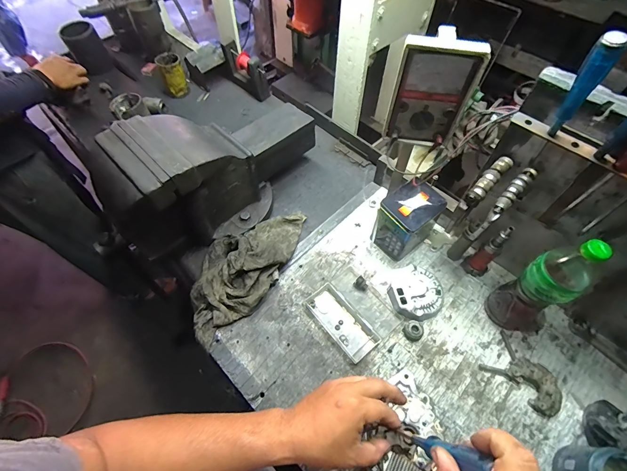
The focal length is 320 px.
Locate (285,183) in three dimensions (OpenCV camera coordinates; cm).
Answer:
(-8.0, -14.7, 90.2)

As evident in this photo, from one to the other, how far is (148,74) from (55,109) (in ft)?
1.034

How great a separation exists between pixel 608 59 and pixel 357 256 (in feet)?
1.700

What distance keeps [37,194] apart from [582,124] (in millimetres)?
1269

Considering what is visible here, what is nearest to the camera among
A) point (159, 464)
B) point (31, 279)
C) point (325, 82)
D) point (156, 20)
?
point (159, 464)

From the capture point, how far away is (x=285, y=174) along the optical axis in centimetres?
91.6

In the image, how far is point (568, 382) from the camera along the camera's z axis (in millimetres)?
606

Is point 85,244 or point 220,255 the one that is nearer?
point 220,255

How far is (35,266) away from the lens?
1.391 meters

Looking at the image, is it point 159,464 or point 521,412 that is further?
point 521,412

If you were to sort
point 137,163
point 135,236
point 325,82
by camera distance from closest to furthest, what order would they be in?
1. point 137,163
2. point 135,236
3. point 325,82

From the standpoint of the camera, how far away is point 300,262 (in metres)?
0.740

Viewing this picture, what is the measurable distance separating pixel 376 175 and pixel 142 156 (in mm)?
562

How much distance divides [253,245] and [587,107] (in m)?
0.603

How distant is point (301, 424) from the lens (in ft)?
1.254

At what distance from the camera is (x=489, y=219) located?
517 mm

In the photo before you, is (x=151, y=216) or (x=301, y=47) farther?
(x=301, y=47)

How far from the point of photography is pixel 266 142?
77.5cm

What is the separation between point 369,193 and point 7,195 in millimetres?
978

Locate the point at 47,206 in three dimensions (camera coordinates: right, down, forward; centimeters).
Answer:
(-80.0, -8.7, 95.1)

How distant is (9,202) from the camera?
864 millimetres

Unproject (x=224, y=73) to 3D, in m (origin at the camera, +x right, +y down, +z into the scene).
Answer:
(-0.309, -0.564, 1.103)

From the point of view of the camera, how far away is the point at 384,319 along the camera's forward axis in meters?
0.665
